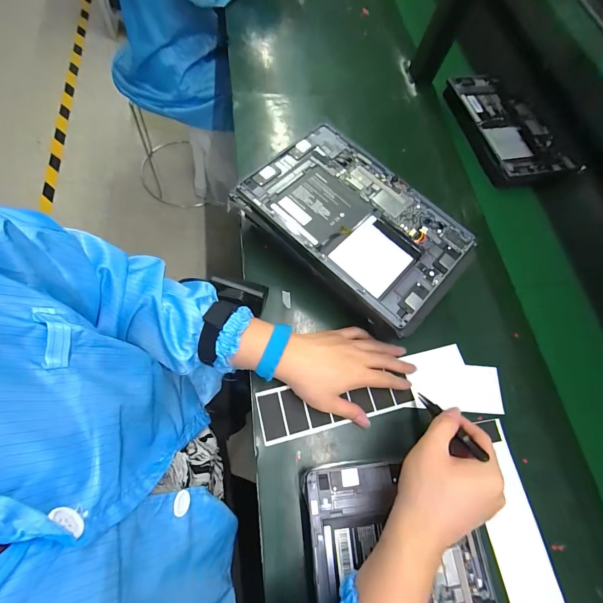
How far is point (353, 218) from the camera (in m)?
0.377
